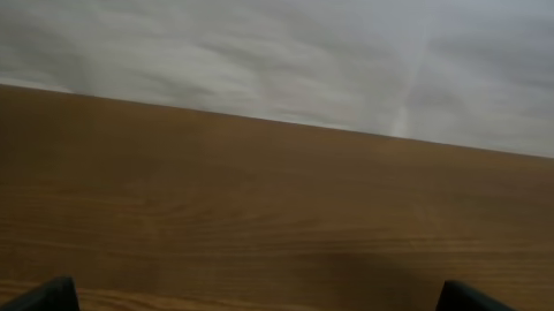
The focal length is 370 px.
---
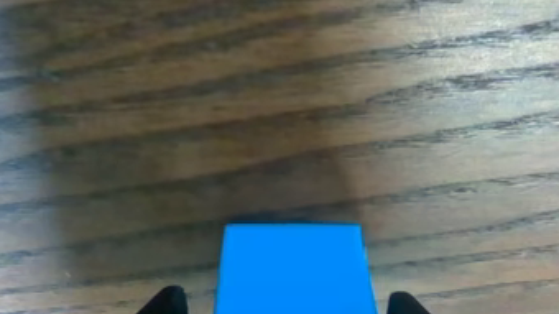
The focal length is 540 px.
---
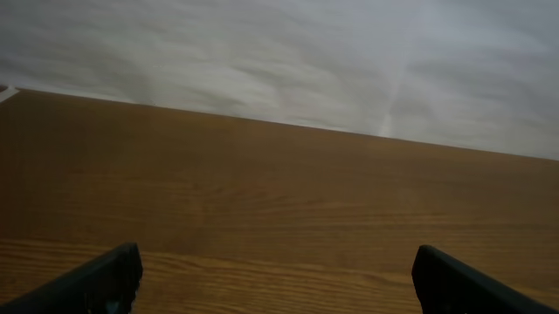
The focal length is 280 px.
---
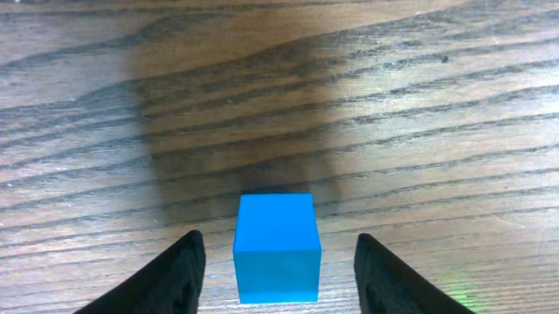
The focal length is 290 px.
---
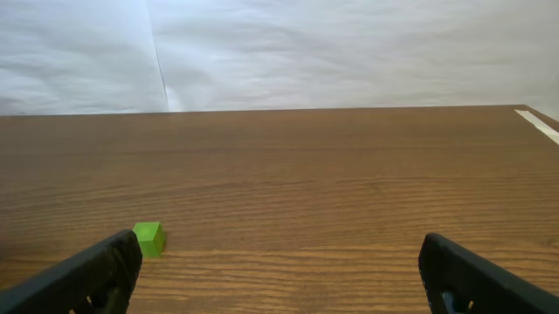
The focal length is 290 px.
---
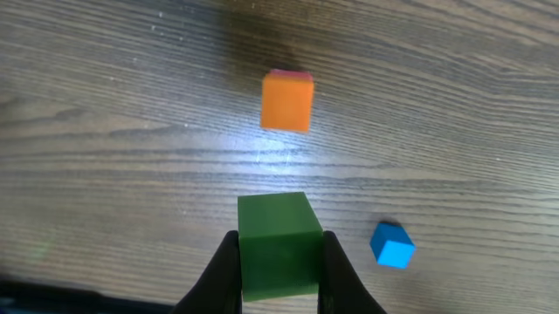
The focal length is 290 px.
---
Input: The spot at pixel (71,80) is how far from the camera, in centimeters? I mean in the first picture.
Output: About 60.0 centimeters.
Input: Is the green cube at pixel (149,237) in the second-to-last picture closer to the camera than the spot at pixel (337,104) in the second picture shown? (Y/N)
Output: N.
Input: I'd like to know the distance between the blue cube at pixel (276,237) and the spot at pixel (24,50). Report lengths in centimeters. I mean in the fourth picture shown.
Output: About 8.7 centimeters.
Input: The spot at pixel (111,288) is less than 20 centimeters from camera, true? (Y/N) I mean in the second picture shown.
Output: Y.
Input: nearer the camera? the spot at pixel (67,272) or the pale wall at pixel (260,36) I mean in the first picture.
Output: The spot at pixel (67,272).
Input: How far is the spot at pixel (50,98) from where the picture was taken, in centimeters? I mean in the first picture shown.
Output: About 58.7 centimeters.
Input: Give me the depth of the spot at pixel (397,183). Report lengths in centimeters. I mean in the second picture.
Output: About 9.7 centimeters.
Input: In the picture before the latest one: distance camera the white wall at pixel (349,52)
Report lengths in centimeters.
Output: About 57.7 centimeters.
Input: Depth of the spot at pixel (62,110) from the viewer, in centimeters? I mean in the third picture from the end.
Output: About 8.6 centimeters.
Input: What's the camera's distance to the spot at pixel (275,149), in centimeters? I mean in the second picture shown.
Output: About 9.4 centimeters.
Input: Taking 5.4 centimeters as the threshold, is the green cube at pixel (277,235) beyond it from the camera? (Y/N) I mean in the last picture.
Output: Y.
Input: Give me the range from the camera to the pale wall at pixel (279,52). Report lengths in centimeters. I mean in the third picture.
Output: About 57.2 centimeters.
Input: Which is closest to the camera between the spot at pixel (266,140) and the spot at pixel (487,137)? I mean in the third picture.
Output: The spot at pixel (266,140).
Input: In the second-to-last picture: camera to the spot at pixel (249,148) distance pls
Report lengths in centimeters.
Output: About 49.9 centimeters.
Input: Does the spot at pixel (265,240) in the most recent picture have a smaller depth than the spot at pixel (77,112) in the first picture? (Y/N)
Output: Y.
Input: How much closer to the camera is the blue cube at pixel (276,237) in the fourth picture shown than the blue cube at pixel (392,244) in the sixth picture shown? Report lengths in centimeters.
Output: 15.9 centimeters.
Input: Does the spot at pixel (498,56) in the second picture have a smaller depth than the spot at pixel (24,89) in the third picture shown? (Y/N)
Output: Y.
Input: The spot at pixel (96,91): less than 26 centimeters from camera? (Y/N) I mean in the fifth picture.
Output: N.
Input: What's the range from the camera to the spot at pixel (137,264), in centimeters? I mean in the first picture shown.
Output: About 32.1 centimeters.
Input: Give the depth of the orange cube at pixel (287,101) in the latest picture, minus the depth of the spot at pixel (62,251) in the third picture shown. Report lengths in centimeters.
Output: -12.4 centimeters.
